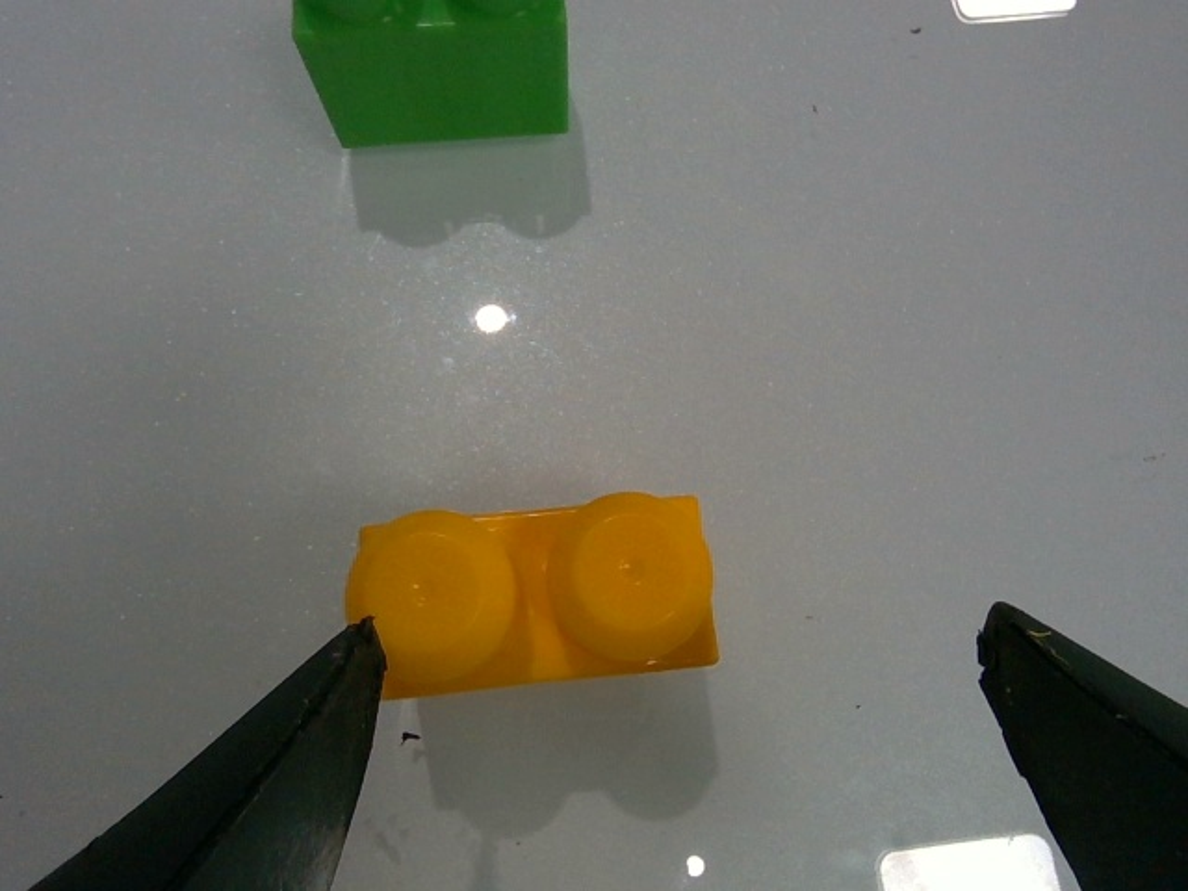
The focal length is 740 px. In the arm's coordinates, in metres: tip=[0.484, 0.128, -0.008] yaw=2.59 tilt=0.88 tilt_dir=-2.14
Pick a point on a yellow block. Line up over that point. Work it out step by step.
Yellow block: at (535, 594)
Where the gripper would land: (647, 624)
Offset right in the picture ~ -0.018 m
Offset up in the picture ~ 0.006 m
Picture right, in the arm's axes = (cos(yaw), sin(yaw)) = (cos(2.59), sin(2.59)) = (-0.852, 0.524)
Picture up, in the arm's axes = (-sin(yaw), cos(yaw)) = (-0.524, -0.852)
Move = offset right * picture right + offset up * picture up = -0.018 * (-0.852, 0.524) + 0.006 * (-0.524, -0.852) = (0.012, -0.015) m
Target = tip + move = (0.484, 0.128) + (0.012, -0.015) = (0.496, 0.113) m
Length of the move = sqrt(0.012**2 + (-0.015)**2) = 0.019 m
Lined up before moving (within 0.02 m)? 0.019 < 0.02, so yes
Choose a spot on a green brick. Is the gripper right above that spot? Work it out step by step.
Green brick: at (431, 71)
Where the gripper would land: (647, 624)
Offset right in the picture ~ -0.049 m
Offset up in the picture ~ 0.135 m
Picture right, in the arm's axes = (cos(yaw), sin(yaw)) = (cos(2.59), sin(2.59)) = (-0.852, 0.524)
Picture up, in the arm's axes = (-sin(yaw), cos(yaw)) = (-0.524, -0.852)
Move = offset right * picture right + offset up * picture up = -0.049 * (-0.852, 0.524) + 0.135 * (-0.524, -0.852) = (-0.029, -0.141) m
Target = tip + move = (0.484, 0.128) + (-0.029, -0.141) = (0.455, -0.013) m
Length of the move = sqrt((-0.029)**2 + (-0.141)**2) = 0.144 m
Lined up (within 0.02 m)? 0.144 >= 0.02, so no
